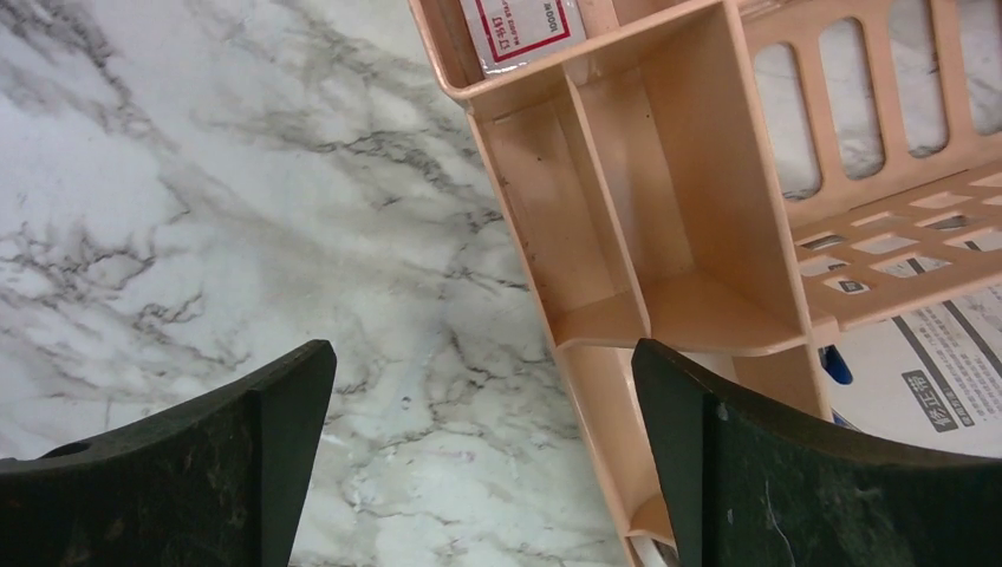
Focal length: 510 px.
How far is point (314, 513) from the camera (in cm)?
24.2
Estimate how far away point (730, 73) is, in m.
0.125
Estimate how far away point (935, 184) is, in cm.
19.5
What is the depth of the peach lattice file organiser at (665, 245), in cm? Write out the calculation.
True span ~ 17.8 cm
Edges: (529, 281), (968, 106)
Span in the image = sqrt((968 - 529)**2 + (281 - 106)**2) = 473 px
Depth = focal length * true span / span in the image = 510 * 17.8 / 473 = 19.2 cm
